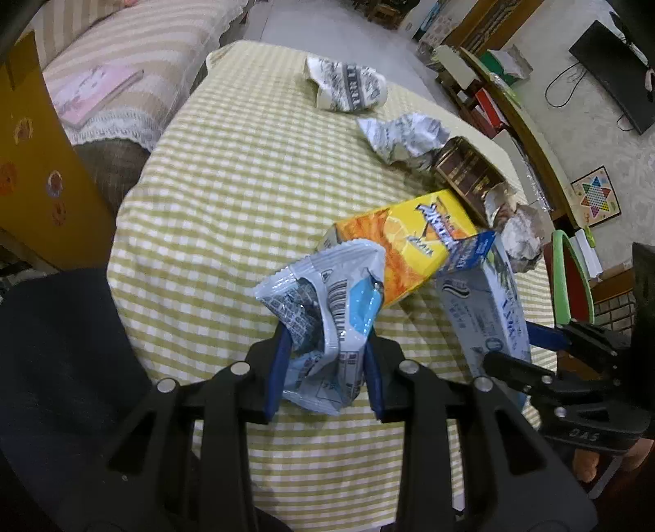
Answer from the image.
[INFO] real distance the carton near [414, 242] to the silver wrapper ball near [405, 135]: 0.10 m
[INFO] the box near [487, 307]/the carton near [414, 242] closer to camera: the box
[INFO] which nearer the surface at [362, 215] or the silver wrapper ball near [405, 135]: the surface at [362, 215]
